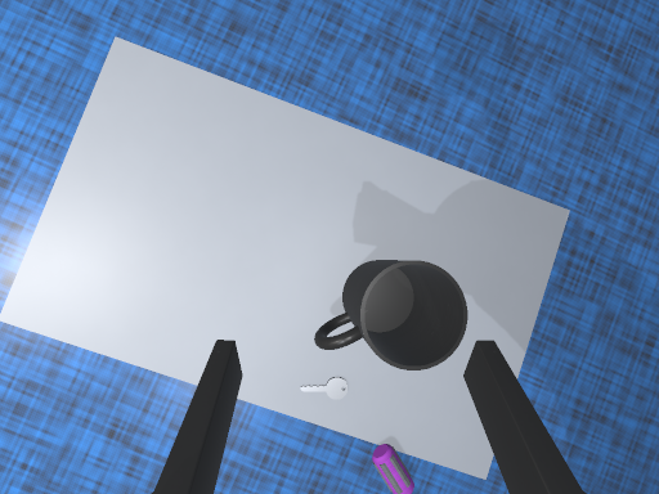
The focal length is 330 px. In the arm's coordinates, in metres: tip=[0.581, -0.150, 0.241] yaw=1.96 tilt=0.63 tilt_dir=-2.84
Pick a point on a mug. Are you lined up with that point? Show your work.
Mug: pixel (400, 313)
Going straight down, the gripper lands at: (322, 293)
Offset right in the picture ≈ 0.082 m
Offset up in the picture ≈ -0.021 m
Picture right, in the arm's axes = (cos(yaw), sin(yaw)) = (cos(1.96), sin(1.96)) = (-0.379, 0.925)
Picture up, in the arm's axes = (-sin(yaw), cos(yaw)) = (-0.925, -0.379)
Move = offset right × picture right + offset up × picture up = 0.082 × (-0.379, 0.925) + (-0.021) × (-0.925, -0.379) = (-0.012, 0.084) m
New position = tip + move = (0.581, -0.150) + (-0.012, 0.084) = (0.569, -0.066) m
Distance to move = √((-0.012)² + 0.084²) = 0.085 m
Lined up (within 0.02 m)? 0.085 ≥ 0.02, so no
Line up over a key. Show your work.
Key: pixel (330, 387)
Going straight down, the gripper lands at: (322, 293)
Offset right in the picture ≈ 0.008 m
Offset up in the picture ≈ -0.096 m
Picture right, in the arm's axes = (cos(yaw), sin(yaw)) = (cos(1.96), sin(1.96)) = (-0.379, 0.925)
Picture up, in the arm's axes = (-sin(yaw), cos(yaw)) = (-0.925, -0.379)
Move = offset right × picture right + offset up × picture up = 0.008 × (-0.379, 0.925) + (-0.096) × (-0.925, -0.379) = (0.086, 0.044) m
New position = tip + move = (0.581, -0.150) + (0.086, 0.044) = (0.667, -0.106) m
Distance to move = √(0.086² + 0.044²) = 0.097 m
Lined up to begin with (within 0.02 m)? 0.097 ≥ 0.02, so no
